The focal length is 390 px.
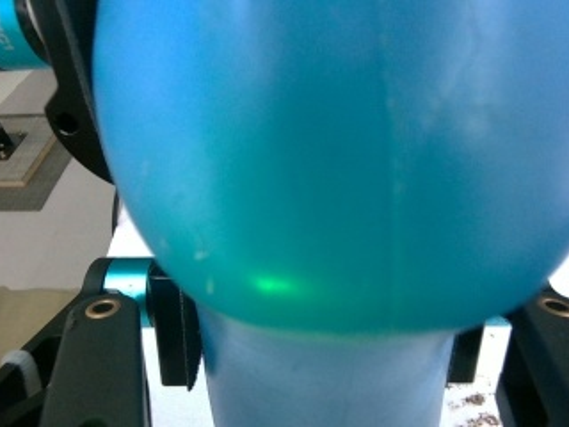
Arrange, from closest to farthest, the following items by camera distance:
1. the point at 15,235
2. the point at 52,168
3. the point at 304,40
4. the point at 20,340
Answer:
the point at 304,40, the point at 20,340, the point at 15,235, the point at 52,168

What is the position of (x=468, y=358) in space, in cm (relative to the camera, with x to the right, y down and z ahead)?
(4.0, 3.2, 8.7)

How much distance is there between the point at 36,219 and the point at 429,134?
116.1 cm

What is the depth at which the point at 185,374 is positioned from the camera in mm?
85

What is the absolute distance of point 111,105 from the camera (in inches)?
1.87

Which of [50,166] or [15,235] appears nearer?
[15,235]

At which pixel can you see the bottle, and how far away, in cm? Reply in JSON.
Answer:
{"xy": [349, 161], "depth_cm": 4.6}

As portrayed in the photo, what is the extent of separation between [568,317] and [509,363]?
14 millimetres

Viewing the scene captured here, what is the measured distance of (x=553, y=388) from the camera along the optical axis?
60 mm

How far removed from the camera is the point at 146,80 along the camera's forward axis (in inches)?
1.76

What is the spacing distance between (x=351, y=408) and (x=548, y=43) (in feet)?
0.202

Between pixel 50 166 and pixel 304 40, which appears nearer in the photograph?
pixel 304 40

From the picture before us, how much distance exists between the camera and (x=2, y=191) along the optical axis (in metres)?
1.036

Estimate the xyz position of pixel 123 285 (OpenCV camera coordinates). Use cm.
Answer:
(-3.4, 1.5, 8.0)

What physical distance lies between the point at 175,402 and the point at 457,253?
8.44 inches

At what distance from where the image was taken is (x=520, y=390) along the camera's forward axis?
0.244 ft

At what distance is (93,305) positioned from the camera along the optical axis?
0.068 metres

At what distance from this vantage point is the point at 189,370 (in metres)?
0.085
